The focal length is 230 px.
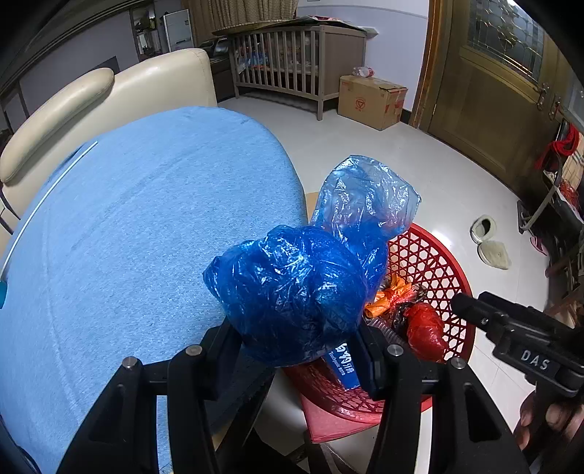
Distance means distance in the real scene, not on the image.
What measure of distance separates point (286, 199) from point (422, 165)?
1572 mm

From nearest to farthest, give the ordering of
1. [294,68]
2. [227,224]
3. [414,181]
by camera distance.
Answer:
[227,224], [414,181], [294,68]

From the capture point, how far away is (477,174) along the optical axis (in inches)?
52.73

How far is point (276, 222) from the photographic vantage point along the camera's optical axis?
210 mm

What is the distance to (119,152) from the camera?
347 mm

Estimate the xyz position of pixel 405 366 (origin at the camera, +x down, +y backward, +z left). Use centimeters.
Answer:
(4.1, -6.4, -4.0)

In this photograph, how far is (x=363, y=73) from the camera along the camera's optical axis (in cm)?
149.7

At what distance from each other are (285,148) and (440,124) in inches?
60.70

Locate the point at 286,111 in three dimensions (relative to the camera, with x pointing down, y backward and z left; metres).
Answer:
(-1.301, -1.816, 0.042)

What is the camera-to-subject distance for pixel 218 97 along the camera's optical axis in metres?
2.023

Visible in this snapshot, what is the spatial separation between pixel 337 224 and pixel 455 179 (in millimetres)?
1731

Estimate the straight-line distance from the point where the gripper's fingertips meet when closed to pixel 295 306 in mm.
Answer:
51

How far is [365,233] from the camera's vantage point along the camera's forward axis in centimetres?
11.6

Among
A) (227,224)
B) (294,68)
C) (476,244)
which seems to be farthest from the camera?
(294,68)

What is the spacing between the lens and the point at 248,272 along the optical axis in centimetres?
8.4

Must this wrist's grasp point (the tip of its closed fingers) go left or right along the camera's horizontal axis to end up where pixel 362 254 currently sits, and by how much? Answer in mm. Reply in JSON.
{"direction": "right", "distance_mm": 37}

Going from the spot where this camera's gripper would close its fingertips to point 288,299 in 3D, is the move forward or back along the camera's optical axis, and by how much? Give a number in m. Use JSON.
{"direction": "back", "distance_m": 0.049}

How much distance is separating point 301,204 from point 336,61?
1.848m

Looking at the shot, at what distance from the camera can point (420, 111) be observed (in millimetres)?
1569

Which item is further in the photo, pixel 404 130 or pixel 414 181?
pixel 404 130

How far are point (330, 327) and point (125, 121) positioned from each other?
749mm

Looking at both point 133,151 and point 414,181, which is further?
point 414,181

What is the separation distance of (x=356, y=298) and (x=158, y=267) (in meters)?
0.180

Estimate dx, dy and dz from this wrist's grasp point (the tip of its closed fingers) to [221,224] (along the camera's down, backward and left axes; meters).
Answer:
(-0.060, -0.081, 0.068)

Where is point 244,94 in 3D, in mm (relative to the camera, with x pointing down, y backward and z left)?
(-1818, -2131, 544)

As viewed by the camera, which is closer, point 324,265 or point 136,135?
point 324,265

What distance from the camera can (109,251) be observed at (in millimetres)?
197
